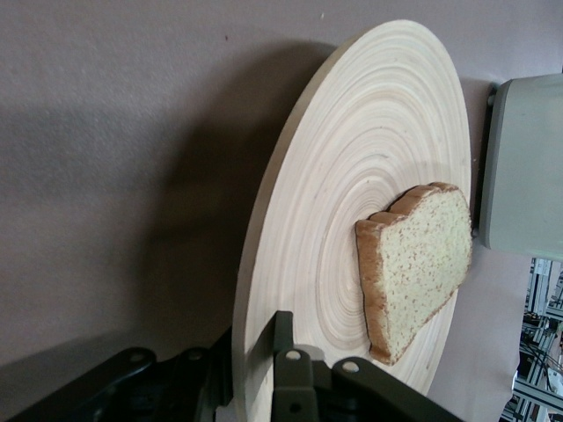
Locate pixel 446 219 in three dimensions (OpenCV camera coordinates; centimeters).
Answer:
(13.1, 0.4, 27.5)

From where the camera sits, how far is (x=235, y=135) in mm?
166

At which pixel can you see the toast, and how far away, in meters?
(418, 265), 0.253 meters

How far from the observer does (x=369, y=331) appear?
0.807 feet

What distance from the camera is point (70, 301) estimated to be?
12.3 cm

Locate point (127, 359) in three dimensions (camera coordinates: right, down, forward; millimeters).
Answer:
(-52, 47, 111)

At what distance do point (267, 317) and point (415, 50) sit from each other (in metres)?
0.174

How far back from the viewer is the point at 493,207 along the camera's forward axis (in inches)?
18.27

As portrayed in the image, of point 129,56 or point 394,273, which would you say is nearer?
point 129,56

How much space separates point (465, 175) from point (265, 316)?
27.6 cm

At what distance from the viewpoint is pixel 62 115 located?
11.4 centimetres

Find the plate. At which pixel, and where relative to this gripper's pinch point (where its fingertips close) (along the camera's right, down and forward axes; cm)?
[352,176], offset (5.1, -8.5, 3.9)

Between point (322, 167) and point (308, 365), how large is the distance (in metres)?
0.095

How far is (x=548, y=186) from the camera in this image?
417 mm

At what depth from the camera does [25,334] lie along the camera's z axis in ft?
0.376

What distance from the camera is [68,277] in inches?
4.78

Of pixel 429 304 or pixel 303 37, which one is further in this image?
pixel 429 304

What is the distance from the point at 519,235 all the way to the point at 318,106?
430 millimetres

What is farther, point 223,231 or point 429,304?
point 429,304
